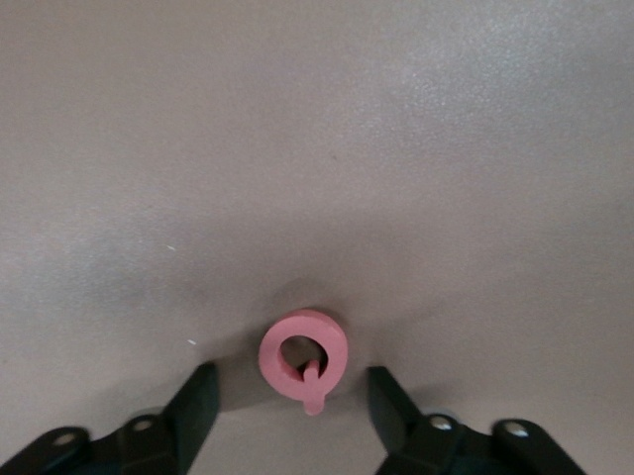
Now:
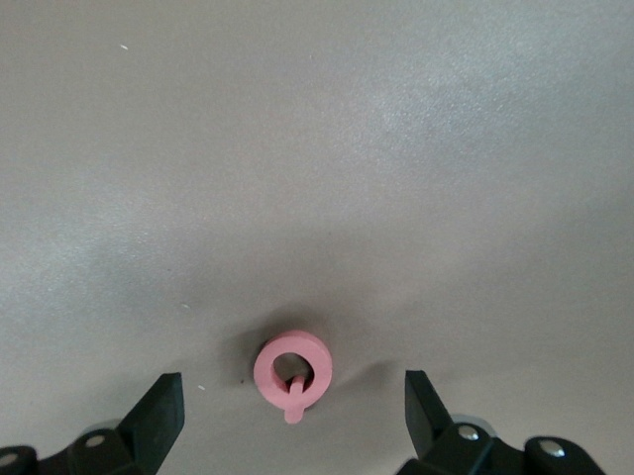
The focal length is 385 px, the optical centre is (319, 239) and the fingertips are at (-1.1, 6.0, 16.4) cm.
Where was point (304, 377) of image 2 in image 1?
[318, 361]
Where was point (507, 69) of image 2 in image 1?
out of view
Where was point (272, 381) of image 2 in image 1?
[282, 371]
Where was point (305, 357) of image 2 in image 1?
[315, 339]
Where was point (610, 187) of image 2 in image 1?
out of view
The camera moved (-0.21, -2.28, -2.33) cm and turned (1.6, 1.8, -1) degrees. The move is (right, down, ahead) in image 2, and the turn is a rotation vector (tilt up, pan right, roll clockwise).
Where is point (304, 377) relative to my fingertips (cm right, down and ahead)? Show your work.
Match in image 1: (318, 361)
Lens distortion: small
Without the rotation = (318, 361) rotated by (-1.6, -1.8, 1) degrees = (304, 373)
Disparity in y = 373 - 377 = -4 px, too small to triangulate
Depth by eye ≈ 16.6 cm
Right of the camera = (x - centre x) × depth / focal length = (304 - 319) × 16.6 / 385 = -0.6 cm
Down from the camera = (y - centre y) × depth / focal length = (377 - 239) × 16.6 / 385 = 6.0 cm
From the fingertips = (right, down, depth) - fingertips = (-0.6, 6.0, 16.6) - (-1.1, 6.0, 16.4) = (0.5, 0.0, 0.2) cm
Between the fingers? yes
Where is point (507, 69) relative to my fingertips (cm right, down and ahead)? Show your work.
Match in image 1: out of view, so can't triangulate
Depth by eye ≈ 15.2 cm
Right of the camera = (x - centre x) × depth / focal length = (507 - 319) × 15.2 / 385 = 7.4 cm
Down from the camera = (y - centre y) × depth / focal length = (69 - 239) × 15.2 / 385 = -6.7 cm
From the fingertips = (right, down, depth) - fingertips = (7.4, -6.7, 15.2) - (-1.1, 6.0, 16.4) = (8.5, -12.7, -1.2) cm
Between the fingers? no
